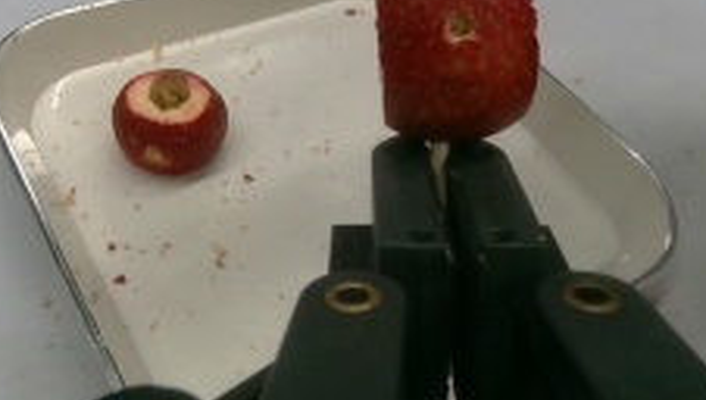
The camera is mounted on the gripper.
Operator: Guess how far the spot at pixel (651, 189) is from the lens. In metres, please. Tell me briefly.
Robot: About 0.190 m from the camera.
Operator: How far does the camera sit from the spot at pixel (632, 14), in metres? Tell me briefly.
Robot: I'd estimate 0.277 m.
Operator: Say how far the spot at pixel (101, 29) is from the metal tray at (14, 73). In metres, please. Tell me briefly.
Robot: Approximately 0.029 m.
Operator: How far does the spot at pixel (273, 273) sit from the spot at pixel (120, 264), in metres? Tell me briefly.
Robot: I get 0.037 m.
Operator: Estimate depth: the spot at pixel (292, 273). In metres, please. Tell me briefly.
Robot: The camera is 0.171 m from the spot at pixel (292, 273).
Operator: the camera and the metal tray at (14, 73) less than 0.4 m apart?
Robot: yes
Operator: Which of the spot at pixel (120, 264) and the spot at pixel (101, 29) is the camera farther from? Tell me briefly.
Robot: Probably the spot at pixel (101, 29).
